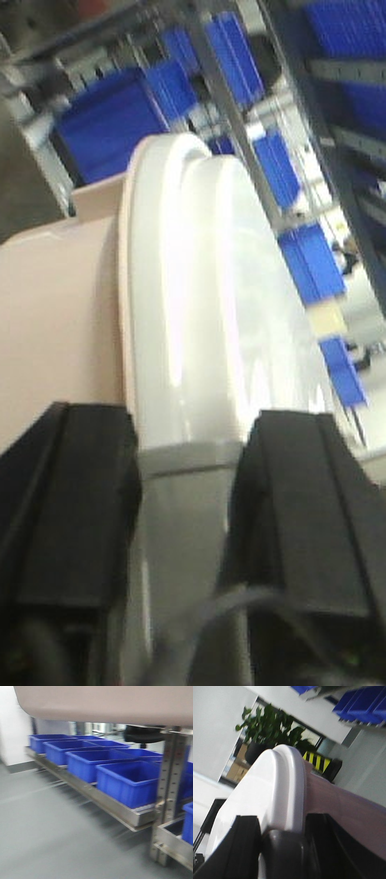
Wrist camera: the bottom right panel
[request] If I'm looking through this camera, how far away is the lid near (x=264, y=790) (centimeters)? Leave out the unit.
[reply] 13.7
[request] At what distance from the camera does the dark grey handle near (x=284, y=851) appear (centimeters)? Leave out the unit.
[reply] 9.8
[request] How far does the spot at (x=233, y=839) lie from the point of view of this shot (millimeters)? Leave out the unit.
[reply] 90
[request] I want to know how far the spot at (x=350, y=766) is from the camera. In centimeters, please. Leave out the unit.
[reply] 218.5
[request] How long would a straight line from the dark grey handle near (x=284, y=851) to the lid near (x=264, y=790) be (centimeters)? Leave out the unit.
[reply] 4.9
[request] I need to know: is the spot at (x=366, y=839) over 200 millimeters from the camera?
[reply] Nope.
